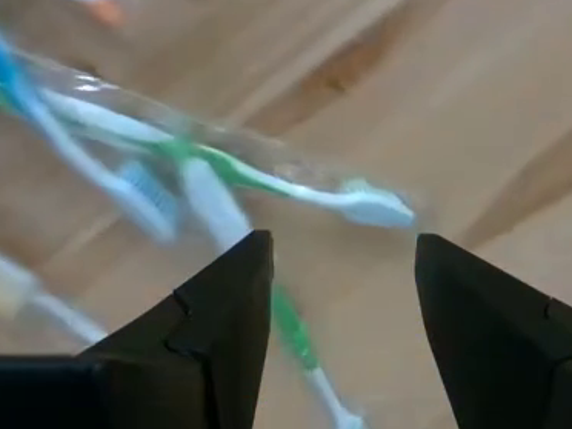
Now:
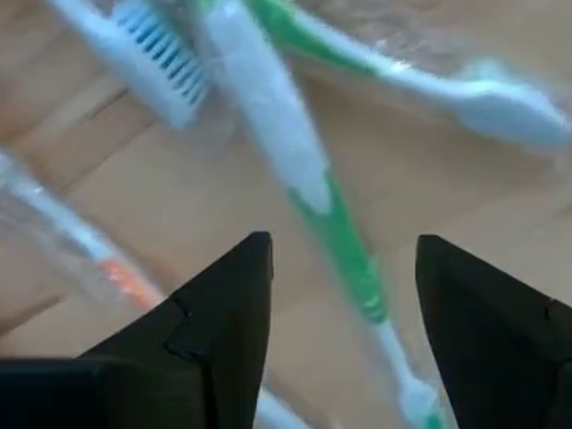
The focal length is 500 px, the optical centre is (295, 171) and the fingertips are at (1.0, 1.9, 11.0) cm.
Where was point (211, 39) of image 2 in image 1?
[187, 184]
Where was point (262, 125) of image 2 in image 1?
[221, 235]
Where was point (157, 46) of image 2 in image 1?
[150, 191]
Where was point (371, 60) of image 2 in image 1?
[286, 187]
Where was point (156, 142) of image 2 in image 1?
[142, 254]
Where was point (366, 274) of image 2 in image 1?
[299, 330]
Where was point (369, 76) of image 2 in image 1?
[286, 196]
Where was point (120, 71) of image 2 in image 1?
[123, 209]
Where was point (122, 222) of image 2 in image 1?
[114, 317]
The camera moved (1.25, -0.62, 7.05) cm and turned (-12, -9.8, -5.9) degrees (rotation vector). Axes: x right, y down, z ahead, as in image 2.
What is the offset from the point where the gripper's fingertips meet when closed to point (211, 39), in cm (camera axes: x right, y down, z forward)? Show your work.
Same point in image 1: (187, 184)
Lens distortion: small
Corrected for the turn = (187, 184) rotated by (12, 9.8, 5.9) degrees = (278, 72)
Parallax in x = 278 - 211 = 67 px
Pixels from centre = 278 - 295 = -17 px
Depth = (focal length · move right - pixels from centre · move ahead) / parallax = (500 · 1.25 - (-17) · 7.05) / 67 = (625 - (-119.85)) / 67 = 744.85 / 67 = 11.1 cm
Right of the camera = (x - centre x) · depth / focal length = (211 - 295) · 11.1 / 500 = -1.9 cm
Down from the camera = (y - centre y) · depth / focal length = (39 - 171) · 11.1 / 500 = -2.9 cm
Offset = (right, down, depth) - fingertips = (-1.9, -2.9, 11.1) - (1.0, 1.9, 11.0) = (-2.9, -4.8, 0.1) cm
If I closed now, would that point be between the fingertips? no
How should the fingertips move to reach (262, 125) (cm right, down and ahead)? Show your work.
Same point in image 1: (221, 235)
Lens distortion: small
Corrected for the turn = (221, 235) rotated by (12, 9.8, 5.9) degrees = (307, 126)
Parallax in x = 307 - 262 = 45 px
Pixels from centre = 307 - 295 = 12 px
Depth = (focal length · move right - pixels from centre · move ahead) / parallax = (500 · 1.25 - 12 · 7.05) / 45 = (625 - 84.6) / 45 = 540.4 / 45 = 12.0 cm
Right of the camera = (x - centre x) · depth / focal length = (262 - 295) · 12.0 / 500 = -0.8 cm
Down from the camera = (y - centre y) · depth / focal length = (125 - 171) · 12.0 / 500 = -1.1 cm
Offset = (right, down, depth) - fingertips = (-0.8, -1.1, 12.0) - (1.0, 1.9, 11.0) = (-1.8, -3.0, 1.0) cm
If I closed now, would that point be between the fingertips? no
